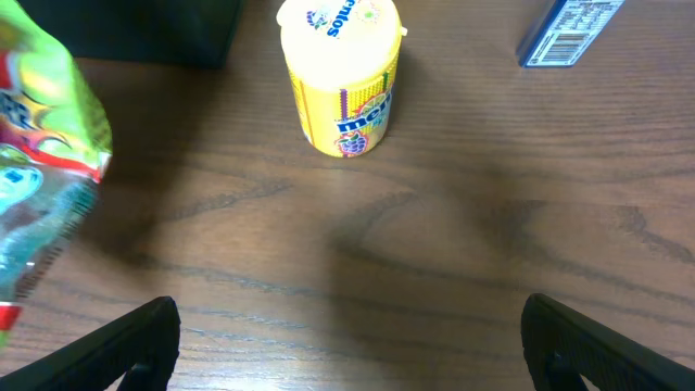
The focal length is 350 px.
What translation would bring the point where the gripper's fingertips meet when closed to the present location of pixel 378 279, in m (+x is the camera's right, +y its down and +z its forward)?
(0.020, 0.014, 0.107)

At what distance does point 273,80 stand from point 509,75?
0.171 metres

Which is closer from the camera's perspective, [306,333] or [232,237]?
[306,333]

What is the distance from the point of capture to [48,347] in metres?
0.192

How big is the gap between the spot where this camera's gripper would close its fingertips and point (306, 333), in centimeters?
10.7

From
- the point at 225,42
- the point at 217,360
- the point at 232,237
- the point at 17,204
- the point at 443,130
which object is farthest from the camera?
the point at 225,42

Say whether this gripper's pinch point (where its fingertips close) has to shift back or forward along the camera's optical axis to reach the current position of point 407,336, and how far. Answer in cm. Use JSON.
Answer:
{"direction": "forward", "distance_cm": 9.5}

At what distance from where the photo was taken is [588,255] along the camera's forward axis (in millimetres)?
202

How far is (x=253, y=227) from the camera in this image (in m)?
0.215

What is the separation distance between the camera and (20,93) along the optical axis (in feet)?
0.454

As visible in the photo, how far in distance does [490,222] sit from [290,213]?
0.121 m

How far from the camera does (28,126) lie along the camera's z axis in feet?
0.471

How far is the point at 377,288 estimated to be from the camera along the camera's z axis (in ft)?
0.655

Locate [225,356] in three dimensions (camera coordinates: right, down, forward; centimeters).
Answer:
(-6.4, 8.8, 18.8)

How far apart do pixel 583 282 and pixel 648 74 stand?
16.7cm

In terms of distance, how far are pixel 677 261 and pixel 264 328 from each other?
0.777 feet

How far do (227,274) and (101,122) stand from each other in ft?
0.332

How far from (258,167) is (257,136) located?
0.079 ft

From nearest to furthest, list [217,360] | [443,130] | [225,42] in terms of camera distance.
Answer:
[217,360] → [443,130] → [225,42]

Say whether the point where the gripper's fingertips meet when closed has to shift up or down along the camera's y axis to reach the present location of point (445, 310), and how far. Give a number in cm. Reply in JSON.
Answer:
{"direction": "down", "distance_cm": 2.9}

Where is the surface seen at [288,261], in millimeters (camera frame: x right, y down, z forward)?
(-33, 39, 207)

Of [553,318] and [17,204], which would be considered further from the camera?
[17,204]

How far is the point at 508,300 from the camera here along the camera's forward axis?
19.5 centimetres

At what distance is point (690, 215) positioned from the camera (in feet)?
0.687

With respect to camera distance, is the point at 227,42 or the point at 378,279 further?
the point at 227,42

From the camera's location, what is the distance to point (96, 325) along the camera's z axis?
19.6cm

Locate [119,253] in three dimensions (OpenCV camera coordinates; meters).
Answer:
(-0.135, 0.036, 0.211)
